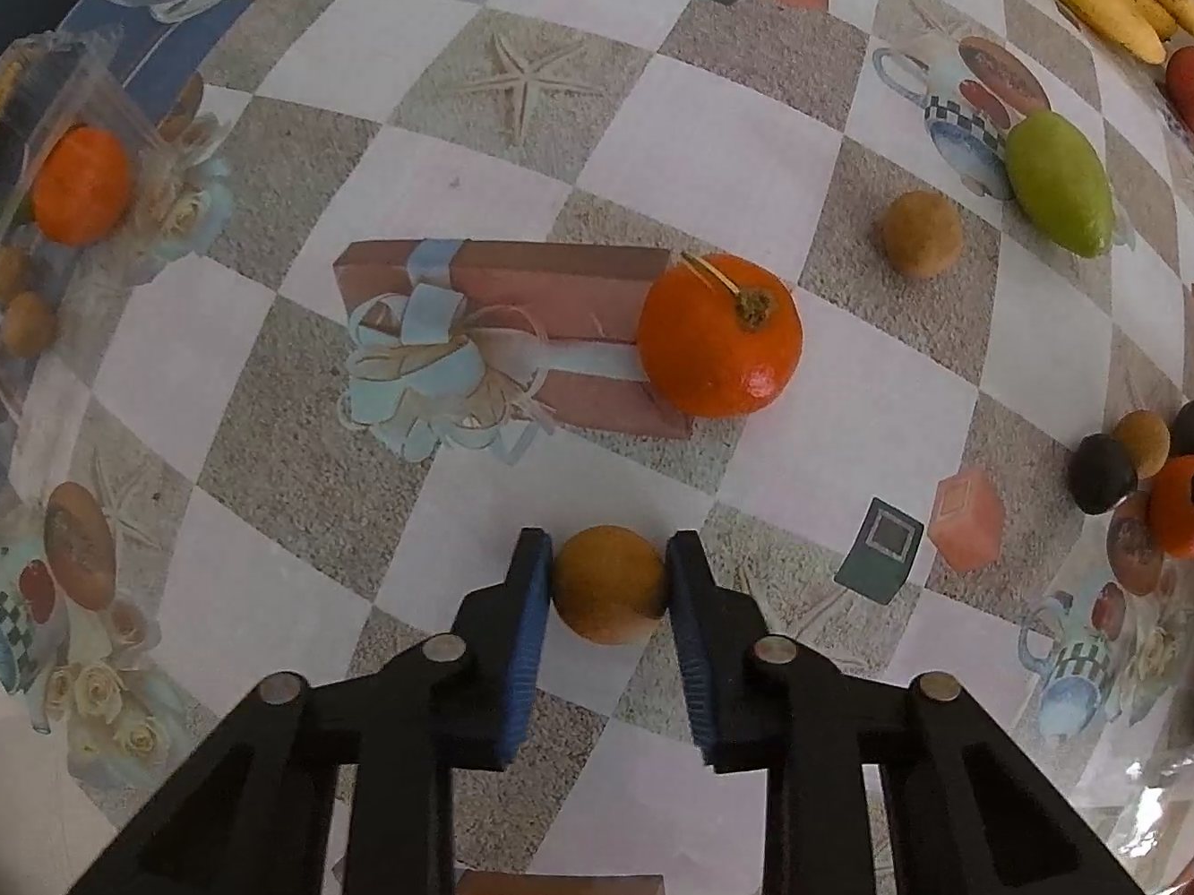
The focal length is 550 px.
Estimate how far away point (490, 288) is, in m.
0.14
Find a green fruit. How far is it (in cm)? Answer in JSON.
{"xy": [1048, 195], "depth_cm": 12.7}
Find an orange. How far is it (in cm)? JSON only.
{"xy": [719, 329], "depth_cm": 10.6}
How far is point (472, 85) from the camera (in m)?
0.15
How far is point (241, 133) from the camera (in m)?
0.15
